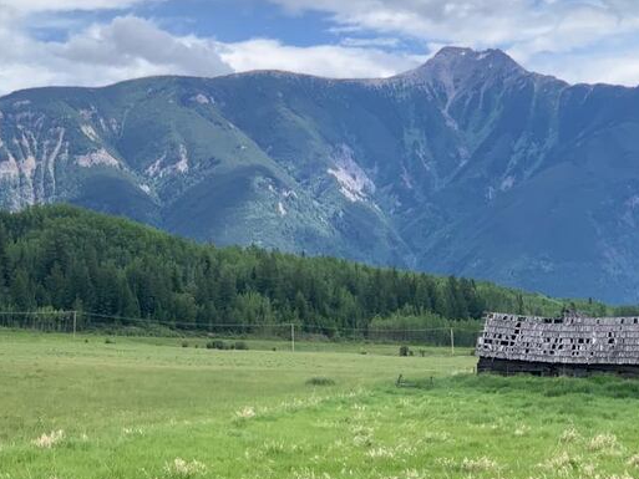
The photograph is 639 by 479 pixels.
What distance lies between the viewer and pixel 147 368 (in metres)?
65.2

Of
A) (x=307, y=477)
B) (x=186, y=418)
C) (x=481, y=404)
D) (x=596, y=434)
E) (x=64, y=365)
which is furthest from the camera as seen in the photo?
(x=64, y=365)

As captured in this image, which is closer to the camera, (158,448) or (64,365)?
(158,448)

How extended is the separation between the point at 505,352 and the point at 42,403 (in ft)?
147

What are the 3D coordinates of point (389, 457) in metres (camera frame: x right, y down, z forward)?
(1.73, 5.42, 21.02)

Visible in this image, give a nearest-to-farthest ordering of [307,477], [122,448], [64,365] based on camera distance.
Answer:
[307,477], [122,448], [64,365]

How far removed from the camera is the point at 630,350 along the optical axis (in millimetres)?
66238

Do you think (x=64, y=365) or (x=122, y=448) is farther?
(x=64, y=365)

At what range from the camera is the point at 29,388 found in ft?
143

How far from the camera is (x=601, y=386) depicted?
170 ft

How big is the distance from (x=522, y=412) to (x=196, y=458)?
20295 mm

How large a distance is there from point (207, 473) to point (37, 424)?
13.9 meters

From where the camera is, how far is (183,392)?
46.4 m

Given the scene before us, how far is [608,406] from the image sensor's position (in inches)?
1643

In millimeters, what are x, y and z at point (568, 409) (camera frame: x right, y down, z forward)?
(11414, 7835, 39068)

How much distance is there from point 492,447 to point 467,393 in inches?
1002

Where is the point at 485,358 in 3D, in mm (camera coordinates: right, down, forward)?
(14315, 10363, 73469)

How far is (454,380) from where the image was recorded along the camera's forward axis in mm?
59033

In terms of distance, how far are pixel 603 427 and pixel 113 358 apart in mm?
55404

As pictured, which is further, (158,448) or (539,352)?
(539,352)

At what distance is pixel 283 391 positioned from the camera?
5066 centimetres

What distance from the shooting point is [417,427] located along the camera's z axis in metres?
29.4

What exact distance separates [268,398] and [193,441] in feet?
67.2
